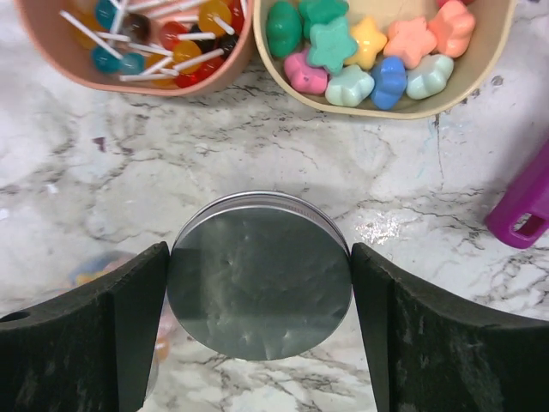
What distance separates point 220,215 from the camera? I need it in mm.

Approximately 128 mm.

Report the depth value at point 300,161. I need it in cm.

Approximately 19 cm.

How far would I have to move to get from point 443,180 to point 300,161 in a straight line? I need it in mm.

Approximately 83 mm.

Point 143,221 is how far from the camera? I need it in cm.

Approximately 21 cm.

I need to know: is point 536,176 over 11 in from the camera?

No.

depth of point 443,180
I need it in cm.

Approximately 19 cm.

